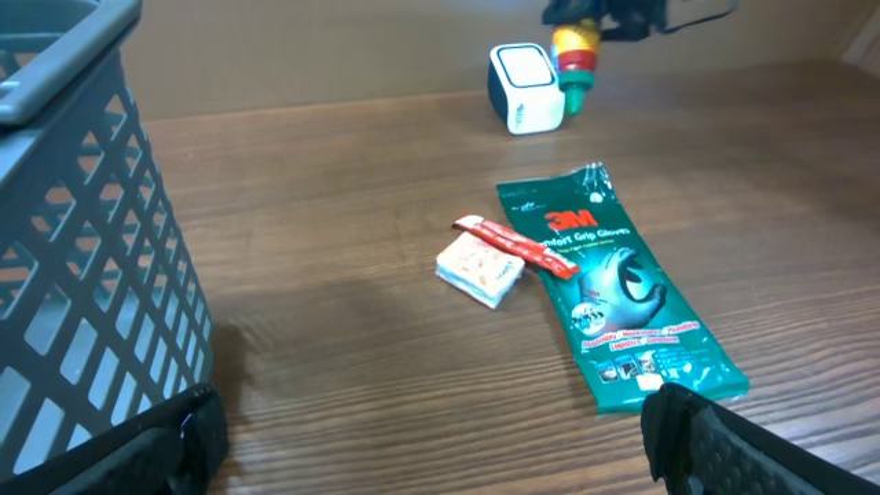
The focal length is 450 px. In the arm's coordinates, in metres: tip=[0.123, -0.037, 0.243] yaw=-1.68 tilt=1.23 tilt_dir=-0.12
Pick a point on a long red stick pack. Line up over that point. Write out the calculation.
Long red stick pack: at (492, 233)
Going straight down, the gripper lands: below the image
Error right in the image ≈ 0.062 m
Error up in the image ≈ 0.311 m
Image right, in the arm's axes = (cos(yaw), sin(yaw)) = (cos(-1.68), sin(-1.68)) = (-0.109, -0.994)
Image up, in the arm's axes = (-sin(yaw), cos(yaw)) = (0.994, -0.109)
Move = error right × image right + error up × image up = 0.062 × (-0.109, -0.994) + 0.311 × (0.994, -0.109) = (0.302, -0.096) m
Target = tip + move = (0.123, -0.037) + (0.302, -0.096) = (0.425, -0.133) m
Distance to move = √(0.302² + (-0.096)²) = 0.317 m
Lined up before the move (within 0.02 m)? 0.317 ≥ 0.02, so no
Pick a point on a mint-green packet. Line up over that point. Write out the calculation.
Mint-green packet: at (642, 343)
Going straight down, the gripper lands: below the image
Error right in the image ≈ 0.181 m
Error up in the image ≈ 0.171 m
Image right, in the arm's axes = (cos(yaw), sin(yaw)) = (cos(-1.68), sin(-1.68)) = (-0.109, -0.994)
Image up, in the arm's axes = (-sin(yaw), cos(yaw)) = (0.994, -0.109)
Move = error right × image right + error up × image up = 0.181 × (-0.109, -0.994) + 0.171 × (0.994, -0.109) = (0.150, -0.199) m
Target = tip + move = (0.123, -0.037) + (0.150, -0.199) = (0.273, -0.236) m
Distance to move = √(0.150² + (-0.199)²) = 0.249 m
Lined up before the move (within 0.02 m)? 0.249 ≥ 0.02, so no
